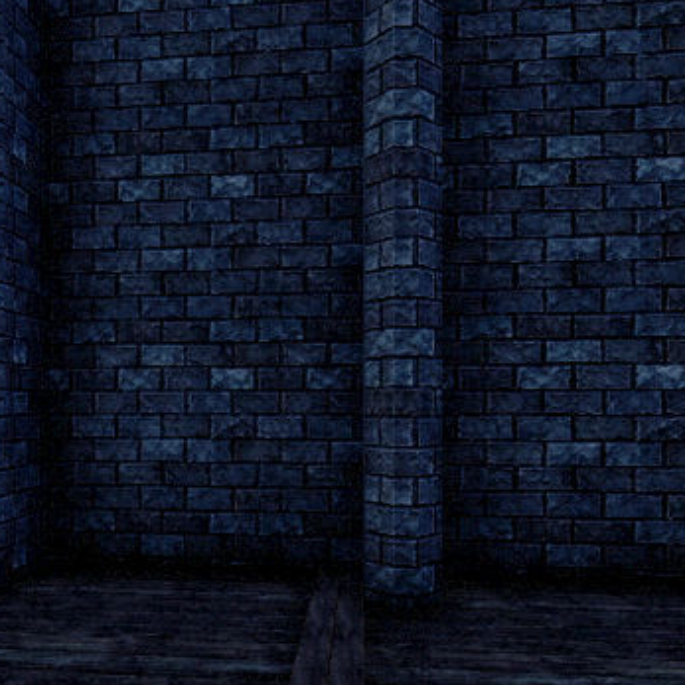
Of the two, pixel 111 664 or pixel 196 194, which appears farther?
pixel 196 194

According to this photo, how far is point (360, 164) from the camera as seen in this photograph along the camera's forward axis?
501 centimetres

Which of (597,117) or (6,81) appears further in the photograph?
(597,117)

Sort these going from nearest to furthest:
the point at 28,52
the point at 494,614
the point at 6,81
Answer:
the point at 494,614 → the point at 6,81 → the point at 28,52

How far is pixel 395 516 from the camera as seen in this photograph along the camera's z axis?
3.91 meters

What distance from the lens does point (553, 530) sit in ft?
15.4

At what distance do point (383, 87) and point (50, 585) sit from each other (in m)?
4.03

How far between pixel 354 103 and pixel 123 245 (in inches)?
82.6

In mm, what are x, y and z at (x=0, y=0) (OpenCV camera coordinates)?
(-2414, -2367, 4510)

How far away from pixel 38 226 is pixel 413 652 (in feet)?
13.4

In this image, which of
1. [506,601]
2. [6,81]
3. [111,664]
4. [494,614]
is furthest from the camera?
[6,81]

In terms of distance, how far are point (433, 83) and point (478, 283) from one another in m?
1.42

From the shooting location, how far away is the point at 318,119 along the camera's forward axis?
5058mm

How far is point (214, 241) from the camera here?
4980 mm

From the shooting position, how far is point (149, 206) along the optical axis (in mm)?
5024

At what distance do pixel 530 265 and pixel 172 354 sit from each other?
2791 millimetres

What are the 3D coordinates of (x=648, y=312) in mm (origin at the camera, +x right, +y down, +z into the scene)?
(2190, -180, 4835)

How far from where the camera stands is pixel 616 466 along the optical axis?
15.5 feet

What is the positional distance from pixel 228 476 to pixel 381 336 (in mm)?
1714

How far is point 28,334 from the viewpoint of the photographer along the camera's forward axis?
463cm

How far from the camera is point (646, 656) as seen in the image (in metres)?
3.19

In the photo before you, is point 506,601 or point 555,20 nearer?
point 506,601

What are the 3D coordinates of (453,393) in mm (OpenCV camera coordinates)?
(807, 411, 4806)
